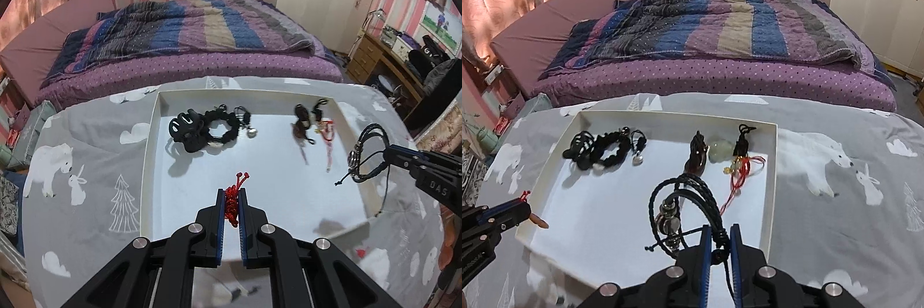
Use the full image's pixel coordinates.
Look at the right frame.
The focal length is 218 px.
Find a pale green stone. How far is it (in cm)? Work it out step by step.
Pixel: (720, 146)
Edge pixels: (721, 139), (721, 162)
Apparent size = 162 - 139 = 23 px
Physical size ~ 3.1 cm
Depth = focal length * physical size / apparent size = 218 * 3.1 / 23 = 29.4 cm
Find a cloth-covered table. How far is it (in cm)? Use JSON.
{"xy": [842, 224], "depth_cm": 22.7}
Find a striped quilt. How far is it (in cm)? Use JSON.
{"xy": [719, 23], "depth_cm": 103.7}
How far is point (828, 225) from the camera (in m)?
0.23
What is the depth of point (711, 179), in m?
0.27
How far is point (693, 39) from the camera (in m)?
0.93
